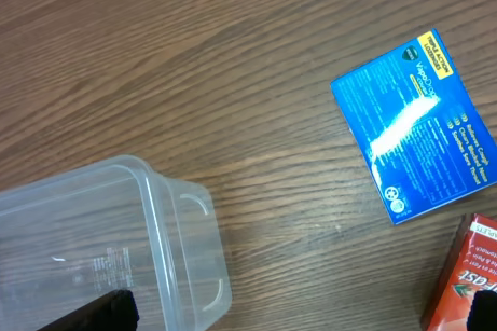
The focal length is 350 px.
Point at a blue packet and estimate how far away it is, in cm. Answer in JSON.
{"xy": [433, 156], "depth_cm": 23.3}
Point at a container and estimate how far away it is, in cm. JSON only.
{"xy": [102, 230], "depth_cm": 32.3}
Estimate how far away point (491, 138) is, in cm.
22.4
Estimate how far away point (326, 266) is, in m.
0.27
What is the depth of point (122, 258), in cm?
31.5
